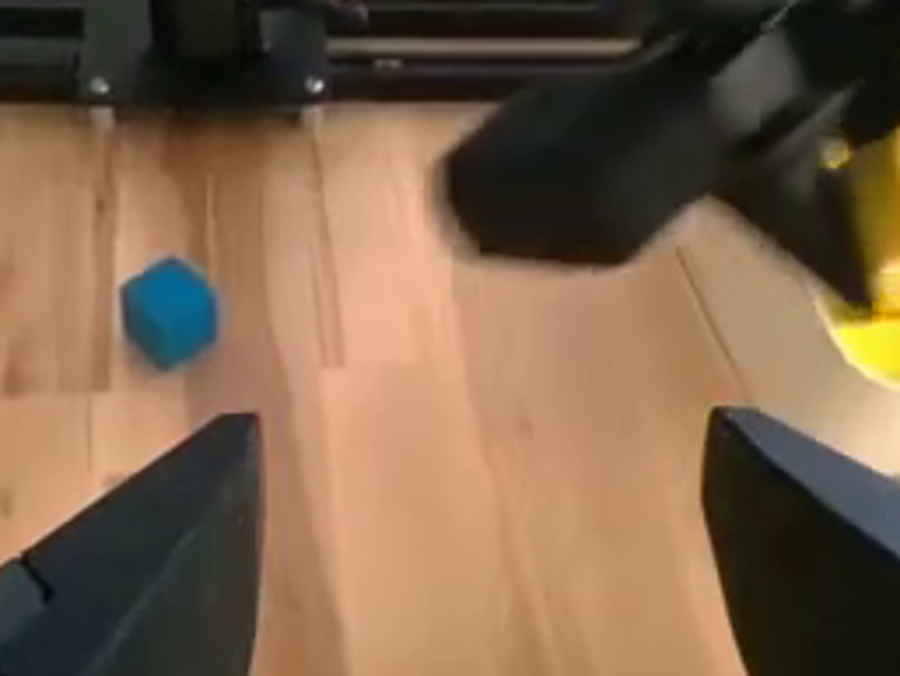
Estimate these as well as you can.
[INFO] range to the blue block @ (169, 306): 47 centimetres.
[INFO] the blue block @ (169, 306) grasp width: 4 centimetres.
